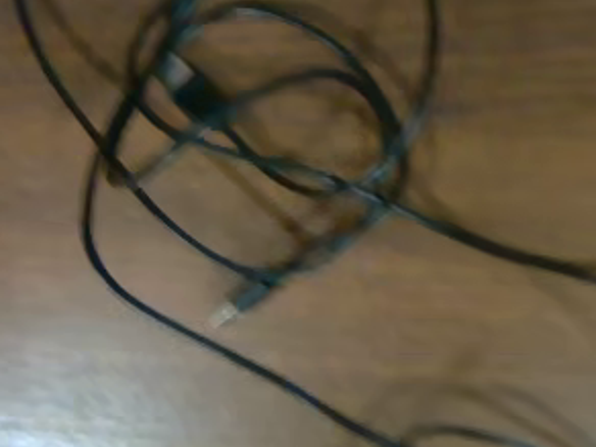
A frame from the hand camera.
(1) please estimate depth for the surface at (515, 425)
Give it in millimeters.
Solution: The camera is 240 mm from the surface at (515, 425).
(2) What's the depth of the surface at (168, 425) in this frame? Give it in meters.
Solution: Somewhere near 0.28 m.
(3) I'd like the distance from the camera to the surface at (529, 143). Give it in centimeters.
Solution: 23 cm or so.
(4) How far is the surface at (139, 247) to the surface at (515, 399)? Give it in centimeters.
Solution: Approximately 16 cm.
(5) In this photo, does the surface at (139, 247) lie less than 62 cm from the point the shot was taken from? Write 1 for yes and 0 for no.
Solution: 1
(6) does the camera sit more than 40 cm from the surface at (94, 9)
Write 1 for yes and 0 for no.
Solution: 0
